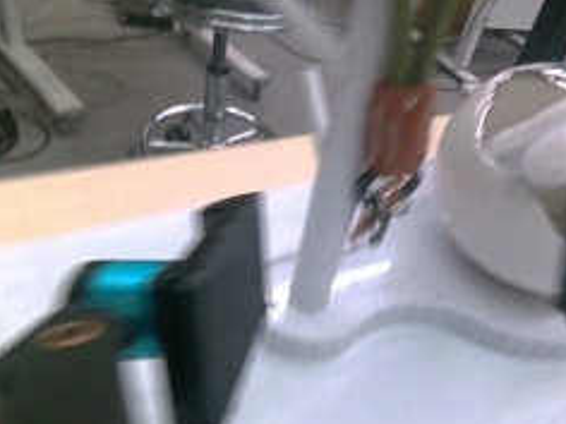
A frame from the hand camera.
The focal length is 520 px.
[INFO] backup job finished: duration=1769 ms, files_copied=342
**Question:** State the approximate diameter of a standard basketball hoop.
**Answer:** About 46 cm (18 inches)

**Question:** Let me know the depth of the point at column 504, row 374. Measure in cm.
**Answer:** 24.9

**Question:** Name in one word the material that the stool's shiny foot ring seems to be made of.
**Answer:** Metal

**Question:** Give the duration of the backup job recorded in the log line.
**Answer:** 1769 ms

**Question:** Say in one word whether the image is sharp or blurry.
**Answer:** Blurry

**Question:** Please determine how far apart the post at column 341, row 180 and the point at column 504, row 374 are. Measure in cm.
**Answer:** 13.9

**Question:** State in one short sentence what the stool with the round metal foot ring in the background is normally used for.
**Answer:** It is used for sitting on.

